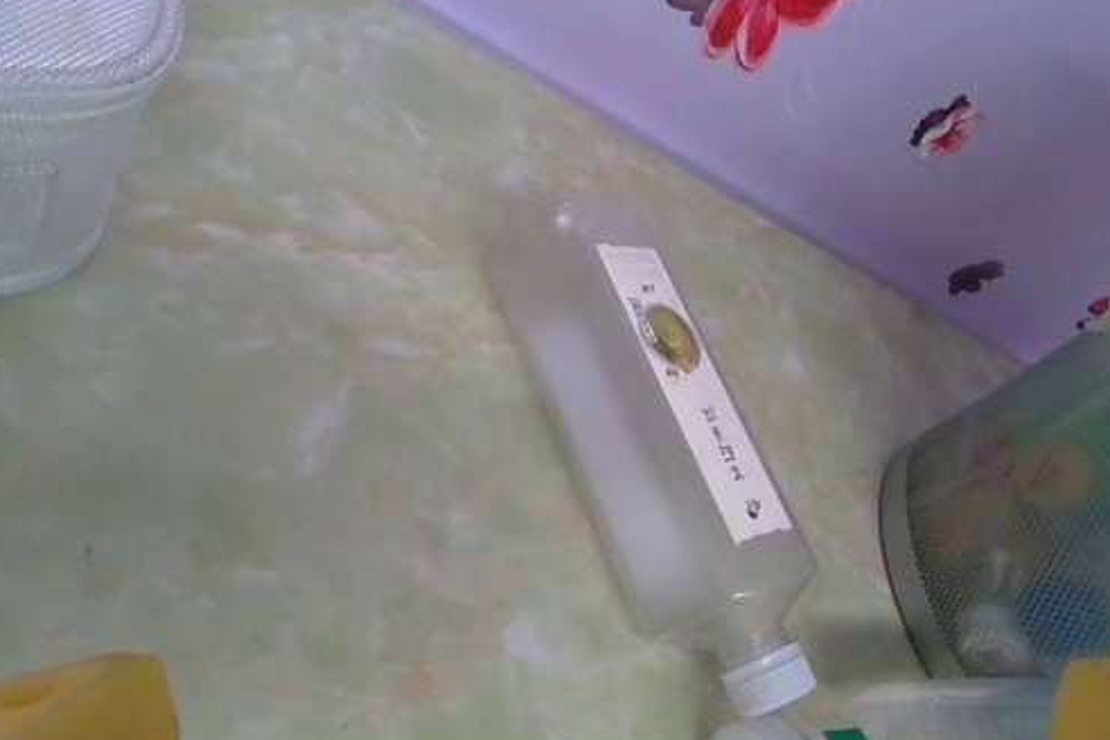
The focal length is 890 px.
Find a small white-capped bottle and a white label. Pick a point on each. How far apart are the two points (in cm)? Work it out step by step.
Small white-capped bottle: pixel (714, 562), depth: about 29.6 cm
White label: pixel (747, 501), depth: about 31.1 cm
Gap in the image plane: about 2.3 cm
Depth gap = 31.1 - 29.6 = 1.5 cm
Total distance = sqrt(gap in the image plane^2 + depth gap^2) = sqrt(2.3^2 + 1.5^2) = 2.7 cm
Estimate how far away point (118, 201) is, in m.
0.291
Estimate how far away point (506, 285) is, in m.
0.366
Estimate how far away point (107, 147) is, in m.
0.221
